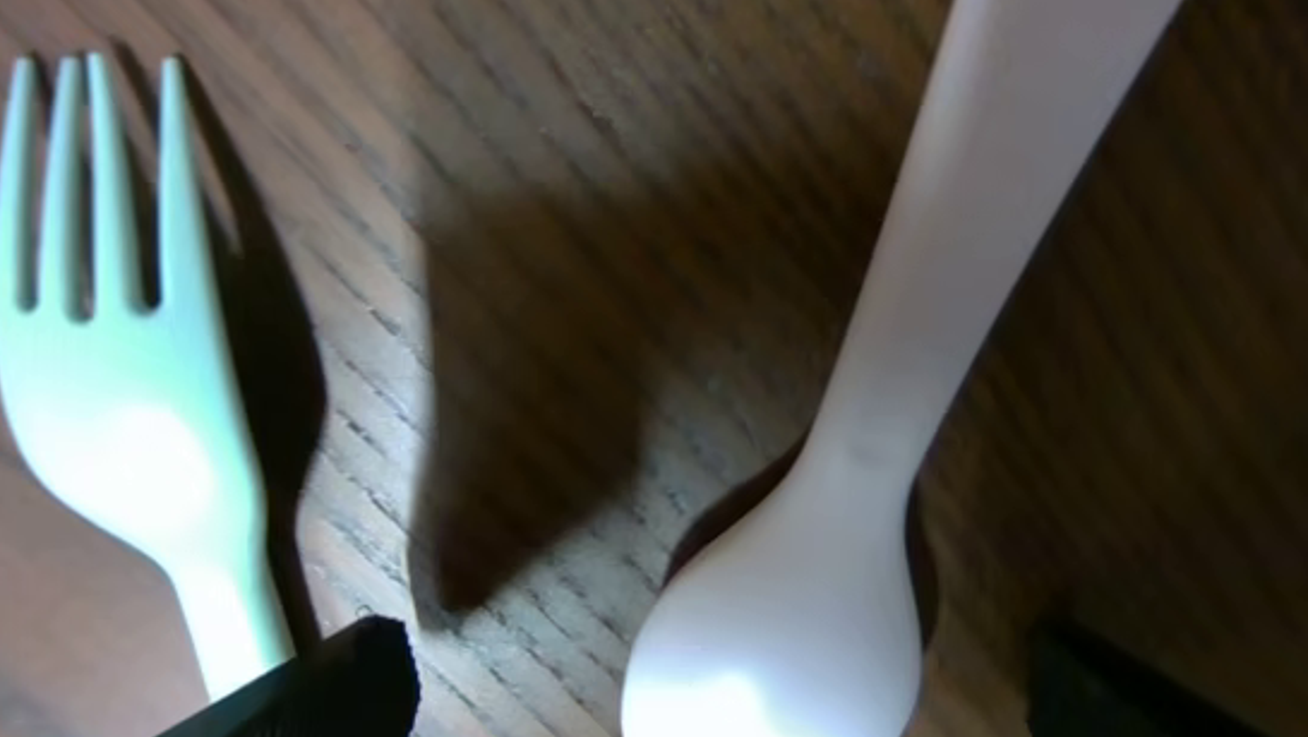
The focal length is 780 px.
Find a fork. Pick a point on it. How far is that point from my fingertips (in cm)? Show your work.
Where the fingertips would meet: at (706, 661), depth: about 9.5 cm
Fork: at (114, 368), depth: about 7.7 cm
Ahead = object depth - fingertip depth = 7.7 - 9.5 = -1.8 cm
Right of the fingertips: about -5.9 cm
Down from the fingertips: about -3.5 cm
Straight-line distance = sqrt(ahead^2 + right^2 + down^2) = sqrt((-1.8)^2 + (-5.9)^2 + (-3.5)^2) = 7.1 cm
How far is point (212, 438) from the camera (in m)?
0.080
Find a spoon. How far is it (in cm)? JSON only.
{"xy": [774, 663], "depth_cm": 9.1}
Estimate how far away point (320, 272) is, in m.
0.083
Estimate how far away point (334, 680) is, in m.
0.084
